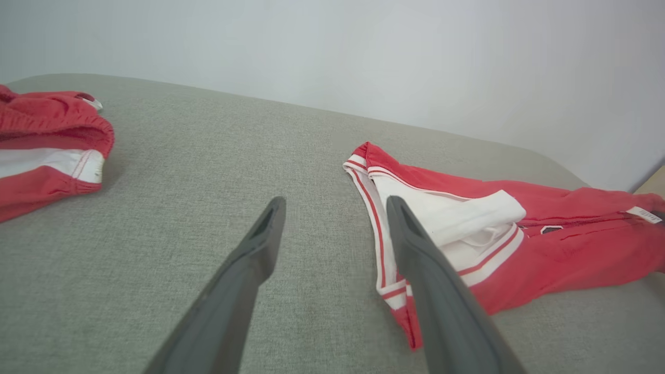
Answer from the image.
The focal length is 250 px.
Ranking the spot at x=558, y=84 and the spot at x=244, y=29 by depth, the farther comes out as the spot at x=558, y=84.
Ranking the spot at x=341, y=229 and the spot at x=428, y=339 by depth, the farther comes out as the spot at x=341, y=229.
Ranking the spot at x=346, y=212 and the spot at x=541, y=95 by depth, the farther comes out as the spot at x=541, y=95.
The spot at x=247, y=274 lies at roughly 7.4 cm from the camera.
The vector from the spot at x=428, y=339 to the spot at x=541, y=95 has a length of 87.1 cm.
